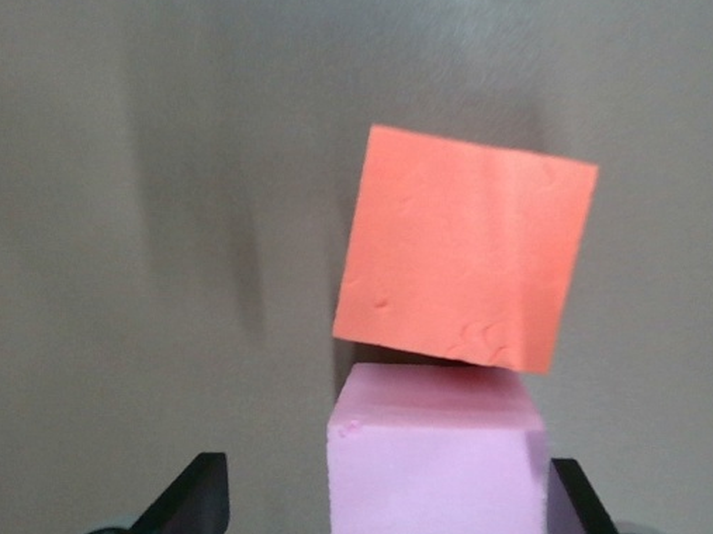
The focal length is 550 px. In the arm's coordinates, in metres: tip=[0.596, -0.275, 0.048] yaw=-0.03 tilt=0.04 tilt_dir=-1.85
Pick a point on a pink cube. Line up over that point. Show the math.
Pink cube: at (435, 498)
Where the gripper would land: (389, 486)
Gap right in the picture ≈ 0.014 m
Gap up in the picture ≈ 0.001 m
Picture right, in the arm's axes = (cos(yaw), sin(yaw)) = (cos(-0.03), sin(-0.03)) = (1.000, -0.030)
Picture up, in the arm's axes = (-sin(yaw), cos(yaw)) = (0.030, 1.000)
Move = gap right * picture right + gap up * picture up = 0.014 * (1.000, -0.030) + 0.001 * (0.030, 1.000) = (0.014, 0.001) m
Target = tip + move = (0.596, -0.275) + (0.014, 0.001) = (0.610, -0.274) m
Distance to move = sqrt(0.014^2 + 0.001^2) = 0.014 m
Lined up to begin with (within 0.02 m)? 0.014 < 0.02, so yes
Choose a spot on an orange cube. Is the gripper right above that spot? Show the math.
Orange cube: at (464, 253)
Where the gripper would land: (389, 486)
Gap right in the picture ≈ 0.023 m
Gap up in the picture ≈ 0.071 m
Picture right, in the arm's axes = (cos(yaw), sin(yaw)) = (cos(-0.03), sin(-0.03)) = (1.000, -0.030)
Picture up, in the arm's axes = (-sin(yaw), cos(yaw)) = (0.030, 1.000)
Move = gap right * picture right + gap up * picture up = 0.023 * (1.000, -0.030) + 0.071 * (0.030, 1.000) = (0.025, 0.070) m
Target = tip + move = (0.596, -0.275) + (0.025, 0.070) = (0.621, -0.205) m
Distance to move = sqrt(0.025^2 + 0.070^2) = 0.074 m
Lined up (within 0.02 m)? 0.074 >= 0.02, so no
